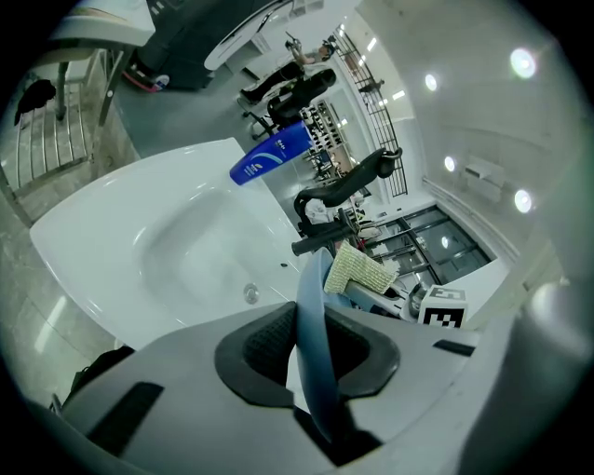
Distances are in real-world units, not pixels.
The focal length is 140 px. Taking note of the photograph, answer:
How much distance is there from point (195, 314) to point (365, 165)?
0.993 metres

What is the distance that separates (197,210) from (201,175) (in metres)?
0.061

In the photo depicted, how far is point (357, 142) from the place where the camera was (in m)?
4.260

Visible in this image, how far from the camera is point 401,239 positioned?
4.278m

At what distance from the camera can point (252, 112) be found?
144.7cm

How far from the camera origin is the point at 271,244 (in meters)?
0.362

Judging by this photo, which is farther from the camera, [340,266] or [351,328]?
[340,266]

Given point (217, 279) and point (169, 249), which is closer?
point (169, 249)

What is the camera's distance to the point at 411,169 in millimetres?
4438

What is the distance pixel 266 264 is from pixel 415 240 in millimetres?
5359

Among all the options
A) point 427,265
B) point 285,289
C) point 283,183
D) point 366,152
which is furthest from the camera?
point 366,152

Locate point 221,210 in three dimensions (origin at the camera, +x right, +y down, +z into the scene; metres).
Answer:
(-0.162, -0.056, 0.278)

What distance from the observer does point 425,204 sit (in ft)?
14.295

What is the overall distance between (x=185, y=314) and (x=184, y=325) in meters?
0.023

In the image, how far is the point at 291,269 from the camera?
41.2 centimetres

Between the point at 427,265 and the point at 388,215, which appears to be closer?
the point at 427,265

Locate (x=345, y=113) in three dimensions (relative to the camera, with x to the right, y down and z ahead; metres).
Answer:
(1.617, -4.181, 3.649)

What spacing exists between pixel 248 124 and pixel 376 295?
1987 mm

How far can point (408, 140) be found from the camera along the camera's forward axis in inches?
148.80

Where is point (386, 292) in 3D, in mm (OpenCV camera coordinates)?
(163, 102, 221)

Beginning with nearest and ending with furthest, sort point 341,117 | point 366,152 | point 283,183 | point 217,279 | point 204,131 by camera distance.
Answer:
point 217,279 → point 204,131 → point 283,183 → point 341,117 → point 366,152

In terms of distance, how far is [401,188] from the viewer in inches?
196.80

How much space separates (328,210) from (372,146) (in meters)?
5.363
